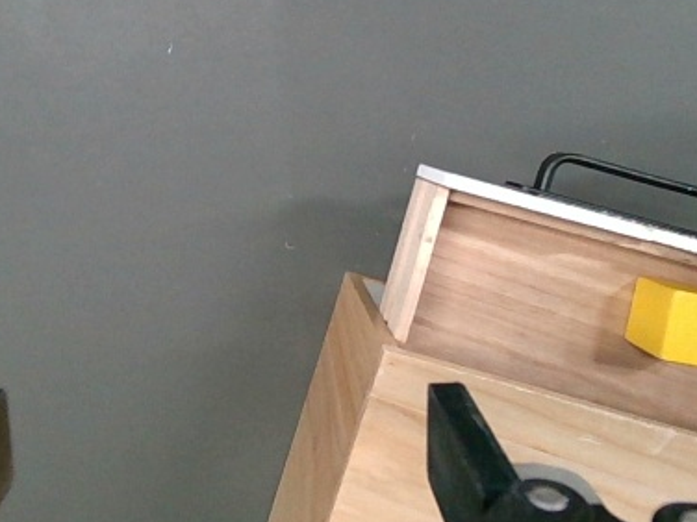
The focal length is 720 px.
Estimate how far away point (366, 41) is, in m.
0.63
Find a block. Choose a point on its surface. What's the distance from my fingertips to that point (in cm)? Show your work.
Where the fingertips would meet: pixel (222, 432), depth ≈ 16.4 cm
Block: pixel (684, 323), depth ≈ 47.4 cm
Forward = object depth - fingertip depth = 47.4 - 16.4 = 31.0 cm
Right of the fingertips ≈ 28.8 cm
Down from the fingertips ≈ 4.5 cm
Distance = √(forward² + right² + down²) = √(31.0² + 28.8² + 4.5²) = 42.6 cm
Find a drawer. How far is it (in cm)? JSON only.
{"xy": [594, 282], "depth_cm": 52.0}
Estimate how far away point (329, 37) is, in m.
0.63
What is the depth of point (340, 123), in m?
0.64
